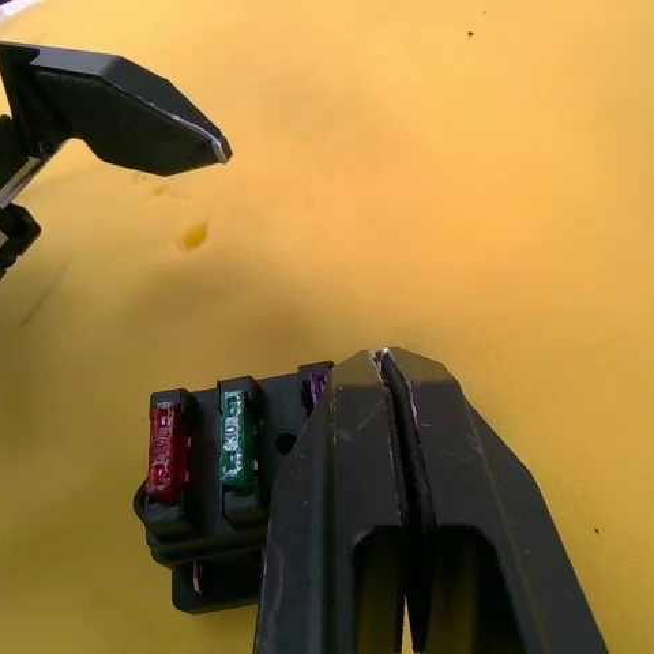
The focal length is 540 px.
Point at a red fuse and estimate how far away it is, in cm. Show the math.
Position in the image: (168, 436)
Opposite edges: (166, 502), (170, 402)
Apparent span = sqrt((170 - 166)^2 + (502 - 402)^2) = 100 px
True span: about 2.3 cm
Depth = focal length * true span / apparent span = 540 * 2.3 / 100 = 12.4 cm
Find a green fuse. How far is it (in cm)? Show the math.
Position in the image: (239, 429)
Opposite edges: (237, 391), (237, 488)
Apparent span = 488 - 391 = 97 px
True span: about 2.3 cm
Depth = focal length * true span / apparent span = 540 * 2.3 / 97 = 12.8 cm
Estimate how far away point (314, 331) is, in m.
0.166
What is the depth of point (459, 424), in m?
0.070
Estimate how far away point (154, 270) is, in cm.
19.7
